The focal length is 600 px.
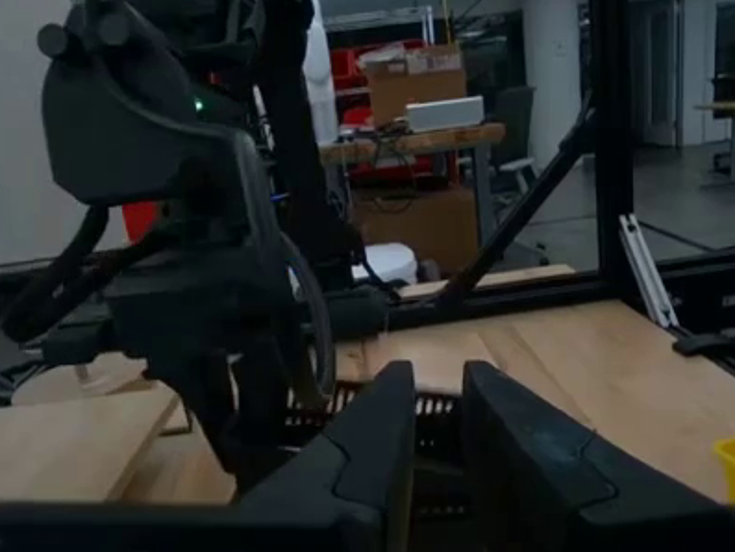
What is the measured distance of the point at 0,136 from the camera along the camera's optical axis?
0.557 metres

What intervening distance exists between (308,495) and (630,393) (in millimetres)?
542

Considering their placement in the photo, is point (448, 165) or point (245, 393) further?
point (448, 165)

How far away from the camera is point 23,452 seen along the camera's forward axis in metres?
0.500

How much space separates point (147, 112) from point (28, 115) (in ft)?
1.385

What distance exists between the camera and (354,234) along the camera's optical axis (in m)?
0.726

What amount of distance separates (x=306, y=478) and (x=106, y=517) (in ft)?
0.103

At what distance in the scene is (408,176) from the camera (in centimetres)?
274.5

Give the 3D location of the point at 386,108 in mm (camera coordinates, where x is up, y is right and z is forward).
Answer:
(686, 79, 2472)

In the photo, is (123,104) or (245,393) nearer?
(123,104)

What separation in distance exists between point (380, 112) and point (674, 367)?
6.772ft

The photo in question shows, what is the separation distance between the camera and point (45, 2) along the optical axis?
0.574 metres

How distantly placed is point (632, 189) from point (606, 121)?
0.093 m

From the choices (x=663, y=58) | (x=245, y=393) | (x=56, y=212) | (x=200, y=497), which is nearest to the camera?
(x=245, y=393)

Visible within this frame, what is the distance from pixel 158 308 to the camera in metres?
0.259

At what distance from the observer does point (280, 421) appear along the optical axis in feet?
1.072

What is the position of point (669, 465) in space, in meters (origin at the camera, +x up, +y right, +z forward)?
(-0.139, 0.222, 0.425)

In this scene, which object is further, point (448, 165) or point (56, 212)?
point (448, 165)

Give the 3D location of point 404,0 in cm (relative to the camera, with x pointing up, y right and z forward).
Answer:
(200.2, 27.5, 438.8)

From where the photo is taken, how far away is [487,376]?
0.096 metres

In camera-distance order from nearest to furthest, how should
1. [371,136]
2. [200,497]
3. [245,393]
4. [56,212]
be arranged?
1. [245,393]
2. [200,497]
3. [56,212]
4. [371,136]

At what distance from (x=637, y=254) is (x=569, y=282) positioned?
10.6cm

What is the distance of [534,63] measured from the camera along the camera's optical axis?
174.96 inches
